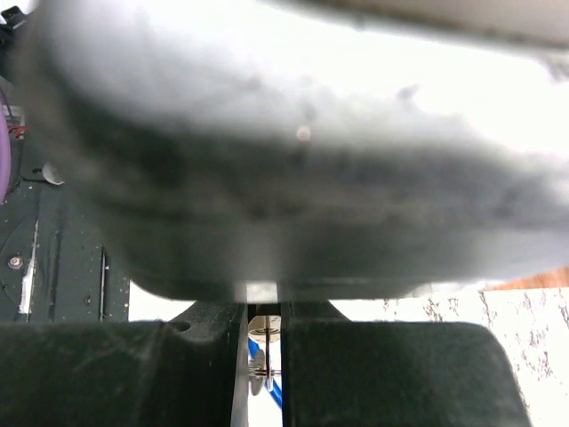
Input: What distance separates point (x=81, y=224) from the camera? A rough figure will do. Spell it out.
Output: fourteen inches
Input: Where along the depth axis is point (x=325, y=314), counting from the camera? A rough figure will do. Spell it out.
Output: three inches
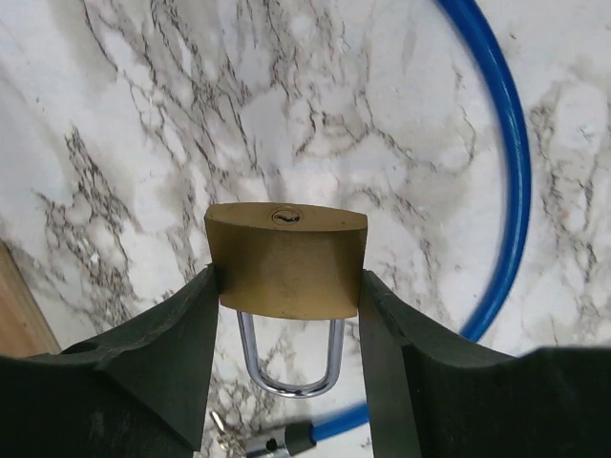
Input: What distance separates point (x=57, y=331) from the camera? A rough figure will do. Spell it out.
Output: twelve inches
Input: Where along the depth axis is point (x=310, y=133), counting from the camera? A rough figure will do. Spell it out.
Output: eight inches
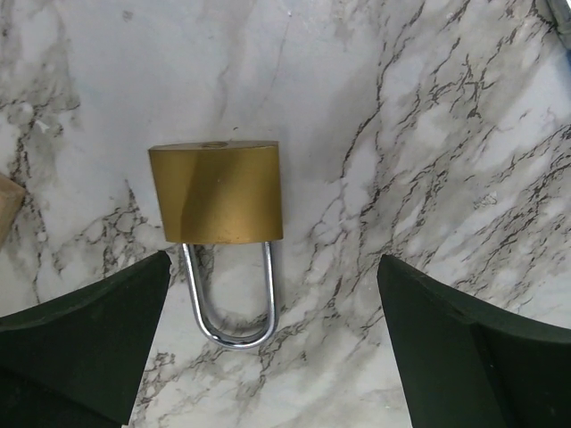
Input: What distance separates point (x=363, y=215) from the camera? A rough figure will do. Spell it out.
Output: seven inches
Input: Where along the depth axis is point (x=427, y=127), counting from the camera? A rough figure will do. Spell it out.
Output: six inches
